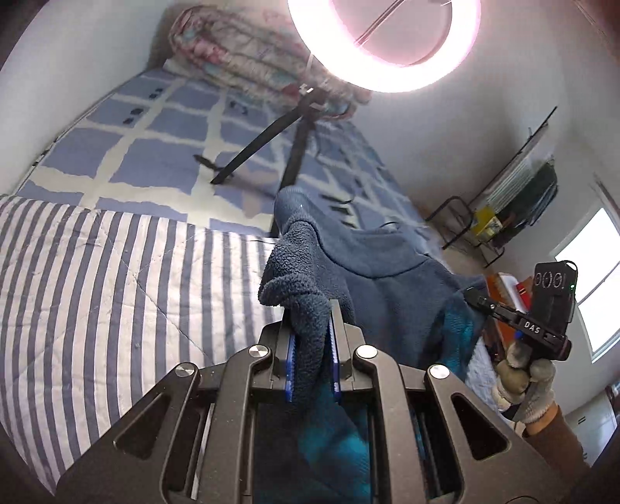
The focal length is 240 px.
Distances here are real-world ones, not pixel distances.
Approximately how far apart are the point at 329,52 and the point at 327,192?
0.982 feet

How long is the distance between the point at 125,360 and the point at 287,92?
82.1 cm

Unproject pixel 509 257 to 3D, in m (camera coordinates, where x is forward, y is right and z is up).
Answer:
(2.404, 2.662, -0.150)

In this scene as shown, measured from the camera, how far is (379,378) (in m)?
0.06

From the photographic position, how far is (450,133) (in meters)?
1.43

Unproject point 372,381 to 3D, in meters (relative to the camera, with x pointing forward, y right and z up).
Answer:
(0.065, 0.019, -0.043)

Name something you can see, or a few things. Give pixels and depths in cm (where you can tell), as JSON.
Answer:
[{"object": "ring light", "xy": [384, 43]}, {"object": "large dark blue fleece garment", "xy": [380, 279]}, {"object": "rack", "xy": [503, 202], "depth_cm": 171.4}, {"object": "striped quilt", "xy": [97, 291]}]

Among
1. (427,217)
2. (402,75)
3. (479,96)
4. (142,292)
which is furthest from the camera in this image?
(427,217)

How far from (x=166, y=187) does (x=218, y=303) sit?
16.5 centimetres

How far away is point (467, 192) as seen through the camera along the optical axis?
1.96 m

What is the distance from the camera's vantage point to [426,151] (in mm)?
1552

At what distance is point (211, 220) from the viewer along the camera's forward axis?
0.830 feet

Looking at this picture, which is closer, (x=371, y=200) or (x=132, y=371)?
(x=132, y=371)

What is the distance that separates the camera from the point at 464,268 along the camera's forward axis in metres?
1.86

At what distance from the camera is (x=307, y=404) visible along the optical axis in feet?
0.32

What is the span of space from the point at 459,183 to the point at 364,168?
1.69 metres

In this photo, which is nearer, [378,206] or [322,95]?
[322,95]

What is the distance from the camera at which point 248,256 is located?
9.92 inches
